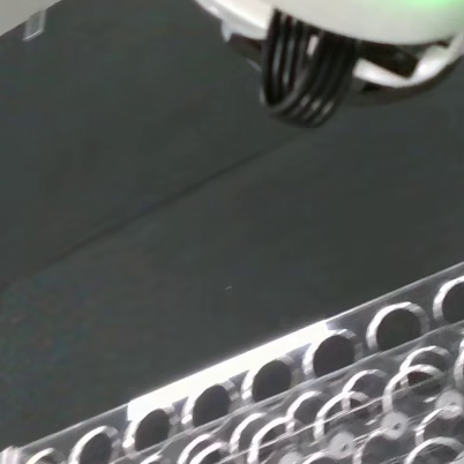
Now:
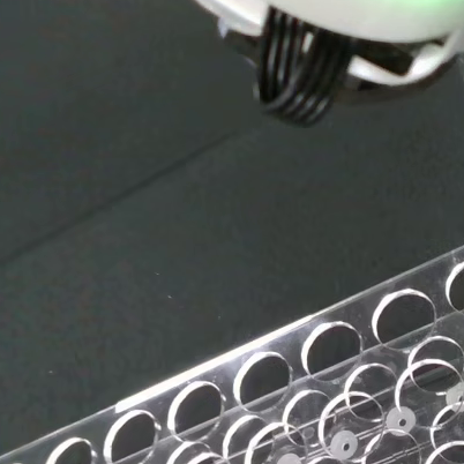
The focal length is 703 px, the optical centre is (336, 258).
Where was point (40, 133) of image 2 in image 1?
[100, 138]
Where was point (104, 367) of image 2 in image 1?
[160, 354]
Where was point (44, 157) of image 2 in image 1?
[103, 160]
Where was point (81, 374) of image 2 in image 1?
[138, 360]
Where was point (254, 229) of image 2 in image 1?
[302, 232]
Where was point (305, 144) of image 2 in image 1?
[351, 156]
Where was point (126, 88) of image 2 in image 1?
[182, 99]
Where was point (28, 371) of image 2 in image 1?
[88, 356]
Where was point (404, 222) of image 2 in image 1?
[444, 230]
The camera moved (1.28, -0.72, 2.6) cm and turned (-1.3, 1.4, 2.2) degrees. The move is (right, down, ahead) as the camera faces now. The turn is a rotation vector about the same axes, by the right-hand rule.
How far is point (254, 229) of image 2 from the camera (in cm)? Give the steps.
Match in image 1: (302, 232)
Lens distortion: small
Corrected for the turn = (302, 232) rotated by (1.3, -1.4, -2.2) degrees = (283, 218)
Parallax in x = 283 − 254 = 29 px
Pixels from centre = 283 − 336 = -53 px
Depth = (focal length × move right − pixels from centre × move ahead) ÷ parallax = (703 × 1.28 − (-53) × 2.6) ÷ 29 = (899.84 − (-137.8)) ÷ 29 = 1037.64 ÷ 29 = 35.8 cm
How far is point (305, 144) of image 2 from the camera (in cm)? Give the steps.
Match in image 1: (351, 156)
Lens distortion: small
Corrected for the turn = (351, 156) rotated by (1.3, -1.4, -2.2) degrees = (330, 140)
Parallax in x = 330 − 305 = 25 px
Pixels from centre = 330 − 336 = -6 px
Depth = (focal length × move right − pixels from centre × move ahead) ÷ parallax = (703 × 1.28 − (-6) × 2.6) ÷ 25 = (899.84 − (-15.6)) ÷ 25 = 915.44 ÷ 25 = 36.6 cm
